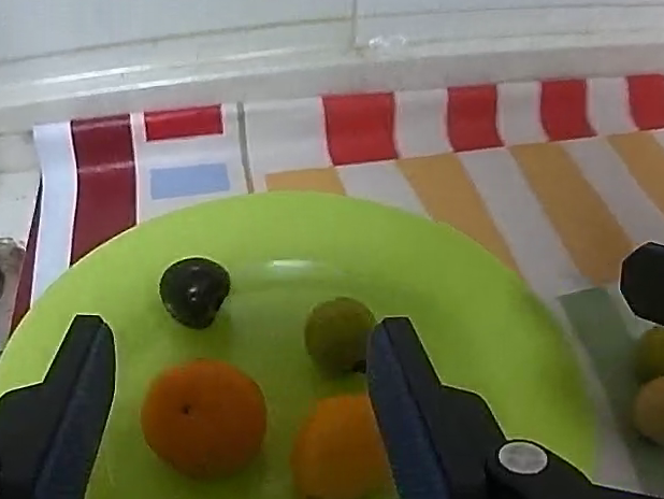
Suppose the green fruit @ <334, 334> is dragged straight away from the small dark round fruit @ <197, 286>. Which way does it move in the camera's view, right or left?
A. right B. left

A.

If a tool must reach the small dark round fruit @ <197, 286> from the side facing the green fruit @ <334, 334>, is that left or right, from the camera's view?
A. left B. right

B.

